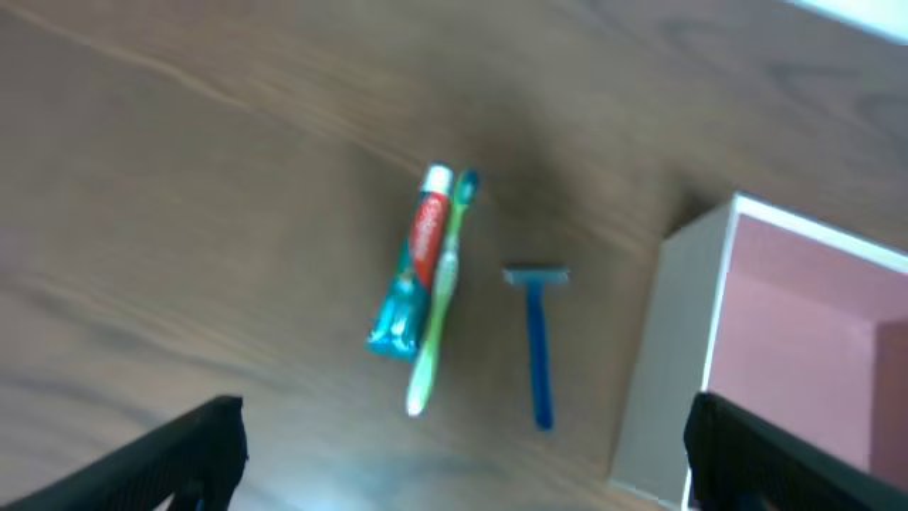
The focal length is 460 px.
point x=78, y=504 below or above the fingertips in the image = Below
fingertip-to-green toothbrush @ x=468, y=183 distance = 28.8 cm
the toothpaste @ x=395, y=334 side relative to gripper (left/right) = Left
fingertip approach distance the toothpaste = 19.2 cm
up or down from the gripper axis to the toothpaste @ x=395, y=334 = Down
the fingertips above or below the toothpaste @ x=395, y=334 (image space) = Below
